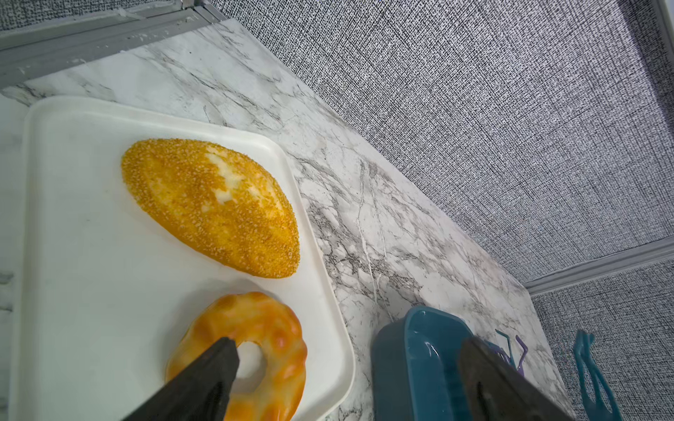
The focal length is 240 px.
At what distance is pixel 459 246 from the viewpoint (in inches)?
23.64

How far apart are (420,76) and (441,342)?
1.502 ft

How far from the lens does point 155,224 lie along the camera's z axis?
0.655 ft

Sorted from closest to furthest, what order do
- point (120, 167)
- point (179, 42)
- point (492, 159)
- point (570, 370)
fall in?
point (120, 167), point (179, 42), point (492, 159), point (570, 370)

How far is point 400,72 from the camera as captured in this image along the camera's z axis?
0.479m

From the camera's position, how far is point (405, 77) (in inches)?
19.06

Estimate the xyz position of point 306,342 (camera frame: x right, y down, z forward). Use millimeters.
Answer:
(-38, 121, 237)

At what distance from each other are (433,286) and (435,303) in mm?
30

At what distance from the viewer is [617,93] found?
457 millimetres

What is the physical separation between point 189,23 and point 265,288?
40.3 centimetres

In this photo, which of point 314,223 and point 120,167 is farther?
point 314,223

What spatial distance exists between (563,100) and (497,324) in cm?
46.3

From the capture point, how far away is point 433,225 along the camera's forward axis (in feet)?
1.842

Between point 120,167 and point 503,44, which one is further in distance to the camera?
point 503,44

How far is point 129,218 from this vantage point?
0.191 meters

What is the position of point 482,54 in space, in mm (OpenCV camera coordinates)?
(262, -287, 449)

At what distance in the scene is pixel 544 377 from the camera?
0.559m

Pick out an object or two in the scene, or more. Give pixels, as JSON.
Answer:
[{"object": "ring-shaped bread", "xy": [269, 328]}]
